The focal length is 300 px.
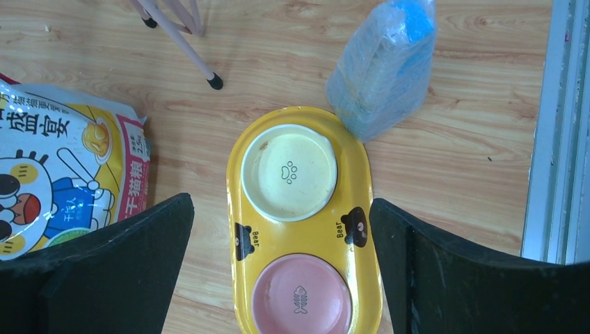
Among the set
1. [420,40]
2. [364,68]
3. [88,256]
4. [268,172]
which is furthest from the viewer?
[268,172]

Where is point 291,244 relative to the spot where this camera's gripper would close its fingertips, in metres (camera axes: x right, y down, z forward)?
(0.005, 0.085, 0.241)

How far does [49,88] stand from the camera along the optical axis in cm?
35.2

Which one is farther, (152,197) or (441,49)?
(152,197)

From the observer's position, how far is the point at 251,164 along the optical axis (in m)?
0.407

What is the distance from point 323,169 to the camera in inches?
16.03

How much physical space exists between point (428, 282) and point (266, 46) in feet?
1.511

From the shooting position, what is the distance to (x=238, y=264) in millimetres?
406

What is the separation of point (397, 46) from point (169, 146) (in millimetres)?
386

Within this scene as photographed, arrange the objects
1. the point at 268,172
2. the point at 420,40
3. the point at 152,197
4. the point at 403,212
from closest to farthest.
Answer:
the point at 403,212 < the point at 420,40 < the point at 268,172 < the point at 152,197

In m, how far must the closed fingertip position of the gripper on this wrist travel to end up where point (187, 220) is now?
0.046

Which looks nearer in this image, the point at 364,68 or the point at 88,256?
the point at 88,256

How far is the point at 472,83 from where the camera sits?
0.416 m

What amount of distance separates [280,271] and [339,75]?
264mm

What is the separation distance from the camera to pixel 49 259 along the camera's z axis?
7.5 cm

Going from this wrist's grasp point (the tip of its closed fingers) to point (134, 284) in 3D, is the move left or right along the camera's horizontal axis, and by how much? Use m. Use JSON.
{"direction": "left", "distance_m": 0.045}

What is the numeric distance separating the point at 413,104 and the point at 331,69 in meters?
0.143

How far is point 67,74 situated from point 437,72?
2.091 ft

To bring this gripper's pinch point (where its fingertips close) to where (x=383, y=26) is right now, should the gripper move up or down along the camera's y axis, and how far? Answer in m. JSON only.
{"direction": "up", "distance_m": 0.127}

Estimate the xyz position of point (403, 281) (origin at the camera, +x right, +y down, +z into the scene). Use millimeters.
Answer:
(39, 41, 104)

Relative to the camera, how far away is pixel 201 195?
468 mm

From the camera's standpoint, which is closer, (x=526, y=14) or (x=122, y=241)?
(x=122, y=241)

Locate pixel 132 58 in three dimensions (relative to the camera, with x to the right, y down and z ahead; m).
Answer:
(-0.282, -0.189, 0.524)

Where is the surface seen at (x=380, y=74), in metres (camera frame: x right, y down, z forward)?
(0.081, -0.083, 0.270)

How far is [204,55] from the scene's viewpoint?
1.636 feet

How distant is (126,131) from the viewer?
42.1cm

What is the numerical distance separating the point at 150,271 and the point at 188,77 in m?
0.451
